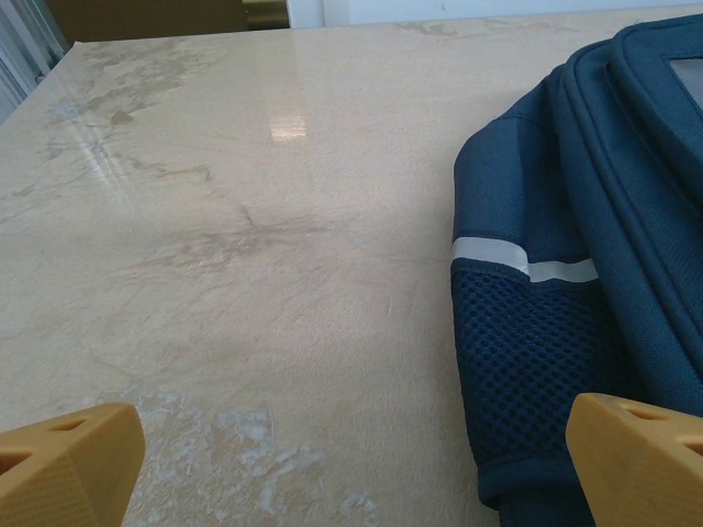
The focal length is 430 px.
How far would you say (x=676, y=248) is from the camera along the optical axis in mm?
126

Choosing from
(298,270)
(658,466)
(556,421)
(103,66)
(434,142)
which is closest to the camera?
(658,466)

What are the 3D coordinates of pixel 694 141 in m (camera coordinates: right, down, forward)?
(0.115, -0.040, 0.140)

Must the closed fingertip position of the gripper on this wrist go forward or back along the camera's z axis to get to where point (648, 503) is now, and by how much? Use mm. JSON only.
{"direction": "back", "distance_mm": 24}

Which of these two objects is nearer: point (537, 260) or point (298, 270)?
point (537, 260)

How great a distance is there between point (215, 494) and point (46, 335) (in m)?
0.11

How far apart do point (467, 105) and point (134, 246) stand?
0.22 m

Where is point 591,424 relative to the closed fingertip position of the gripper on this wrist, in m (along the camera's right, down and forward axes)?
(0.048, -0.002, -0.009)

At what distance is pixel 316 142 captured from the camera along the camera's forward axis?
0.883 feet

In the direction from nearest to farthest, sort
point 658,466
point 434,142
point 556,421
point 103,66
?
1. point 658,466
2. point 556,421
3. point 434,142
4. point 103,66

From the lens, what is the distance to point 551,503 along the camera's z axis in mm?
111

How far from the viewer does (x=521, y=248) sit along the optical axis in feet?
0.51

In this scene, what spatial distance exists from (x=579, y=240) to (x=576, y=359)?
0.05 metres

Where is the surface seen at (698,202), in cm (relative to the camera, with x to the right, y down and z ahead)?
(11.0, -1.8, 13.2)

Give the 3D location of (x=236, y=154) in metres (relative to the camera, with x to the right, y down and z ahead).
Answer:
(-0.069, -0.066, 0.266)

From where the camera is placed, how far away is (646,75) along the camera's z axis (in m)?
0.17

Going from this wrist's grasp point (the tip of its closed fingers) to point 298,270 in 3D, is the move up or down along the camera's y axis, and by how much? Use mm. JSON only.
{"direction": "up", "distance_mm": 29}

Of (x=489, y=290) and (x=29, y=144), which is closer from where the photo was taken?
(x=489, y=290)

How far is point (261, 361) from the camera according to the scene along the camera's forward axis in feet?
0.58

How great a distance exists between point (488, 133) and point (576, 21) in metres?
0.24

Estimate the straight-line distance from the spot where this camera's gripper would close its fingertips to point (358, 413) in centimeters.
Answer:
7.1

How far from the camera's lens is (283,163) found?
0.847ft

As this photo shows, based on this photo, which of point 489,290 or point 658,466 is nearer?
point 658,466

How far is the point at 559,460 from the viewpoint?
0.11 meters

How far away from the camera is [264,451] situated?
154mm

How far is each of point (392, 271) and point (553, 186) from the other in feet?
0.26

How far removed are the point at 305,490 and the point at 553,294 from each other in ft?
0.35
